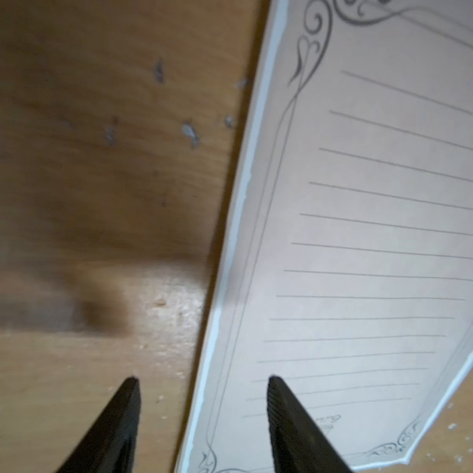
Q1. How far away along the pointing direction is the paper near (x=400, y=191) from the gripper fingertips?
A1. 4.8 centimetres

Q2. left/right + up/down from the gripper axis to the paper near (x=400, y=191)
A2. right: 8.6 centimetres and up: 5.4 centimetres

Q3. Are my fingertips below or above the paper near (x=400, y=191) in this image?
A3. below

